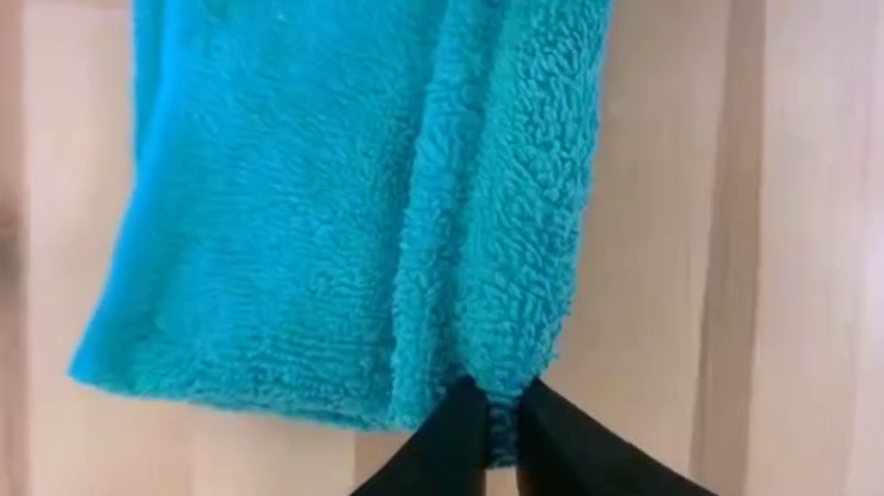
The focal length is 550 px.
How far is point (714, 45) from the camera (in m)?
0.138
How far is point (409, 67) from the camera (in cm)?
13.1
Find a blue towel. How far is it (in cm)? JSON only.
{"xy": [343, 273], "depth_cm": 13.3}
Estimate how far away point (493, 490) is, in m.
0.151
